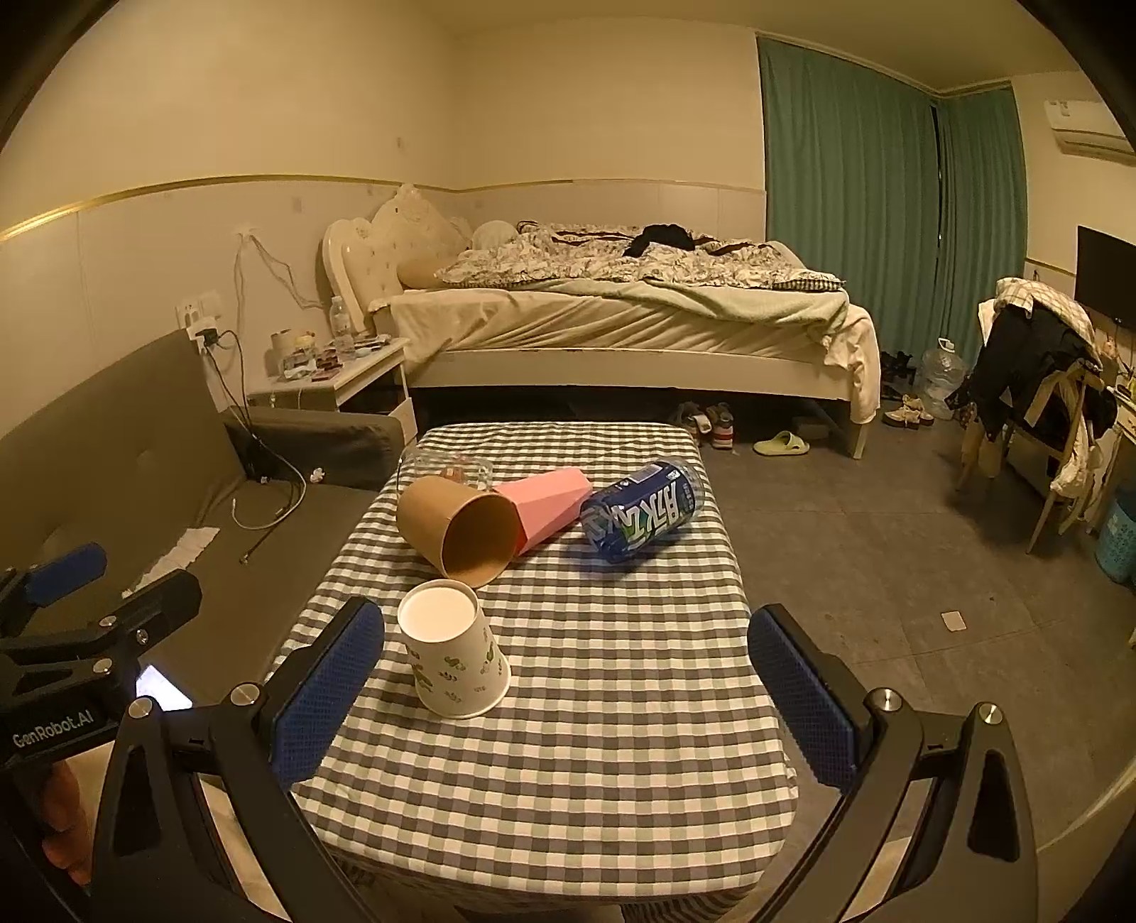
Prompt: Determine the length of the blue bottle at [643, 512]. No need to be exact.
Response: 12 cm

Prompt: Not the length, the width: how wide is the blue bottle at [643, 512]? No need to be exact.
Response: 6 cm

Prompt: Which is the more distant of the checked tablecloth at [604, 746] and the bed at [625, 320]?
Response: the bed

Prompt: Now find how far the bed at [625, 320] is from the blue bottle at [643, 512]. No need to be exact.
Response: 120 cm

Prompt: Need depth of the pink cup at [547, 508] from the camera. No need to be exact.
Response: 40 cm

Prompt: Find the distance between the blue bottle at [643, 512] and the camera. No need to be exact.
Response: 37 cm

